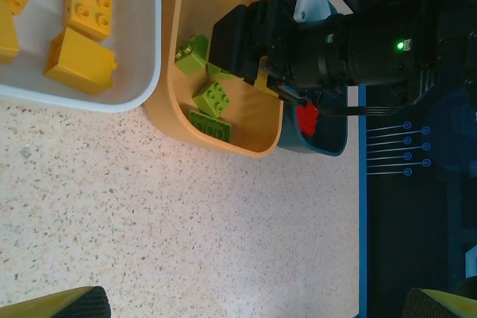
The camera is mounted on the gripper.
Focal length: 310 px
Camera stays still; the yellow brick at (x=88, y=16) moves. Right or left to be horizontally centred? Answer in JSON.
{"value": "right"}
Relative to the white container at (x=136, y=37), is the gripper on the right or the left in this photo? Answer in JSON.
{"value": "right"}
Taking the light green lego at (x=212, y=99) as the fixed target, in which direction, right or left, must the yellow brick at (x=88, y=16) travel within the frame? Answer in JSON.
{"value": "right"}
